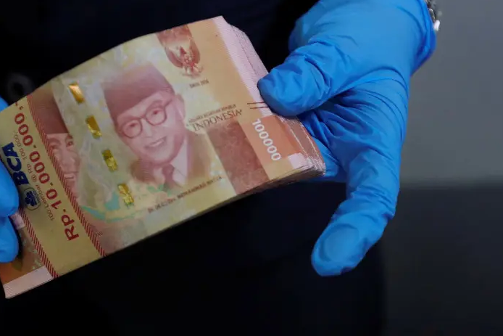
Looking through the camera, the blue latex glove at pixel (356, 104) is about 35.6 cm away.
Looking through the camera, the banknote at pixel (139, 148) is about 32.3 cm away.
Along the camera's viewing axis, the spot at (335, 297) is 44.0 cm out.
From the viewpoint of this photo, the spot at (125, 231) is 32.5 cm away.
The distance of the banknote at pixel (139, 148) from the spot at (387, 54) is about 12.6 cm.
